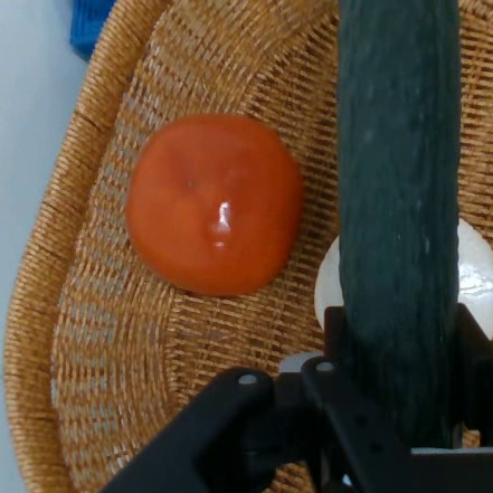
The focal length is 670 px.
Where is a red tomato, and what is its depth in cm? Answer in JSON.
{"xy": [216, 204], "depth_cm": 29.7}
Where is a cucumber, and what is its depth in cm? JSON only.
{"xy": [399, 212], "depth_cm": 15.8}
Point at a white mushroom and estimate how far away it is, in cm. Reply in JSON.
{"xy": [482, 280], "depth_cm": 27.9}
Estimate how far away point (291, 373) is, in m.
0.160
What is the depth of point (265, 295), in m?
0.345
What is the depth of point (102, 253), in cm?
34.5
